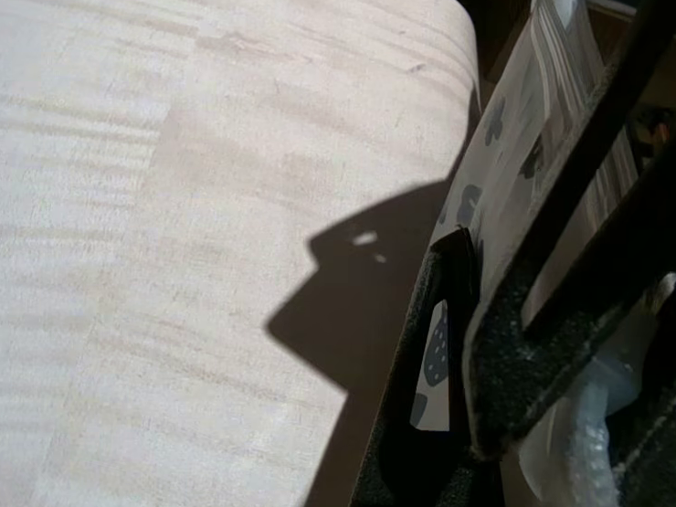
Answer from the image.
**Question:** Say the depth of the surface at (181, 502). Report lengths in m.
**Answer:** Somewhere near 0.150 metres.

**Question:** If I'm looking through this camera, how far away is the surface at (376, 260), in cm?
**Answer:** The camera is 20.3 centimetres from the surface at (376, 260).

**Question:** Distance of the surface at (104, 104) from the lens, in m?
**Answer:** Depth: 0.213 metres.

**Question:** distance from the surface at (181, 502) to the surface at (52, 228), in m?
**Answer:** Somewhere around 0.087 metres.

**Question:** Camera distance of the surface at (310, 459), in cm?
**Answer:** It's about 16.2 centimetres away.

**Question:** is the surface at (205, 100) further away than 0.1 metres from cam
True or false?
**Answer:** true

